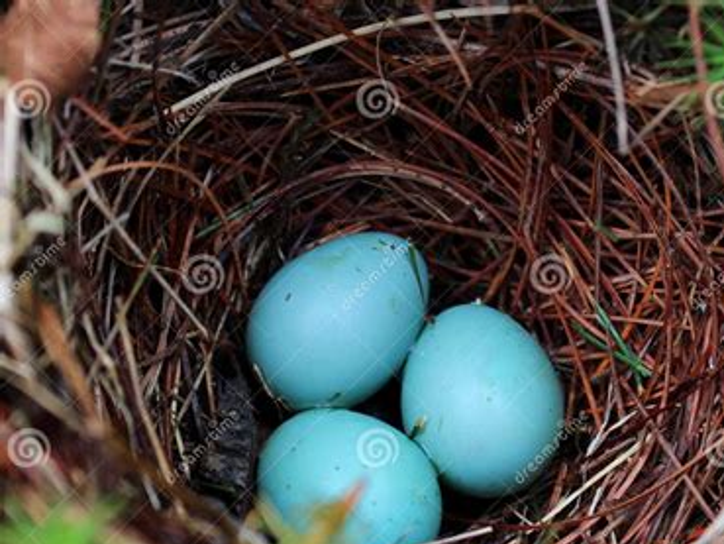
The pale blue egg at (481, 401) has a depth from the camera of 8in.
